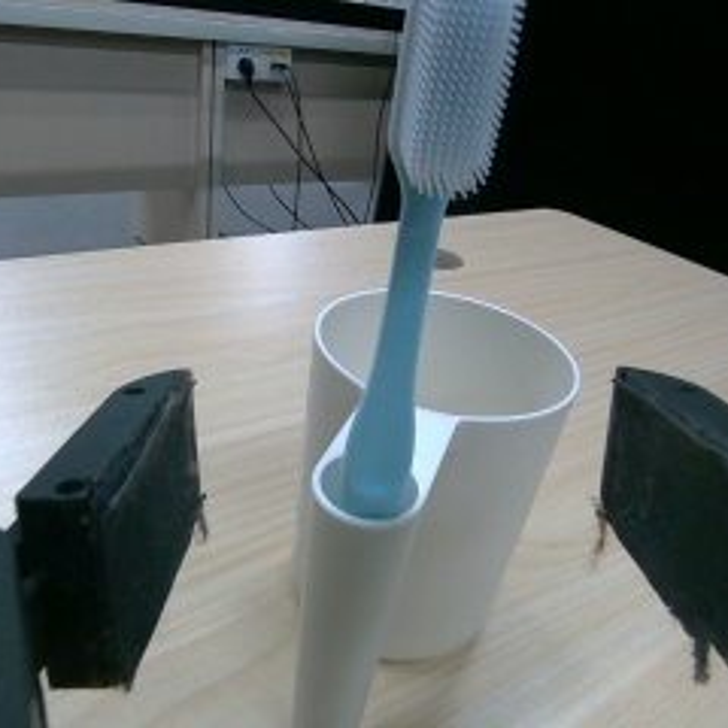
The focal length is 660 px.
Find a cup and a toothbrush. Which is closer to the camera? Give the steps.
Cup: pixel (386, 623), depth ≈ 13.9 cm
Toothbrush: pixel (456, 56), depth ≈ 7.5 cm
Depths: 7.5 < 13.9
Answer: toothbrush
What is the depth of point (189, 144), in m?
1.594
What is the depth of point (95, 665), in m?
0.071
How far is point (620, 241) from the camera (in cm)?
65.9
